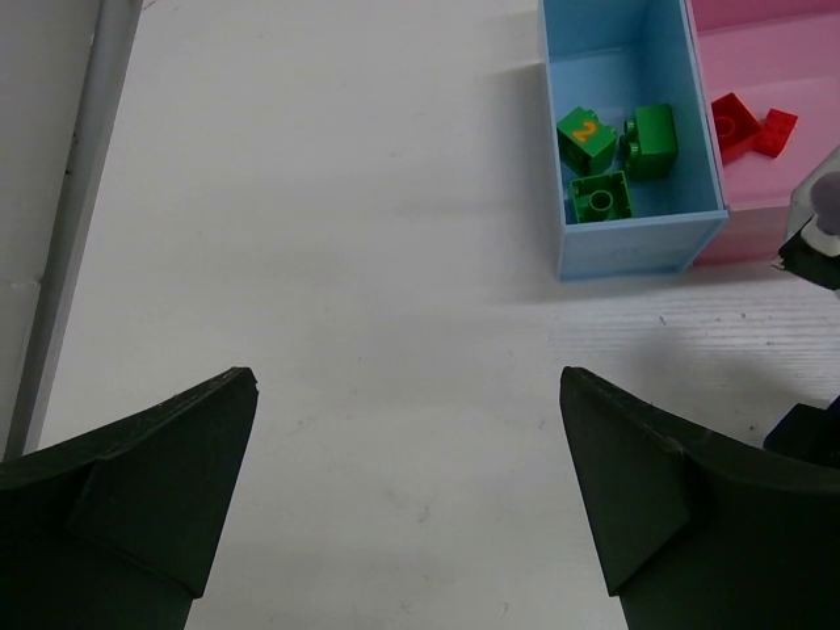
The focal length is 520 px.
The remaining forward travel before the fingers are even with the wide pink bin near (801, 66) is 24 cm.
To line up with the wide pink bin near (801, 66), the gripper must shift right.
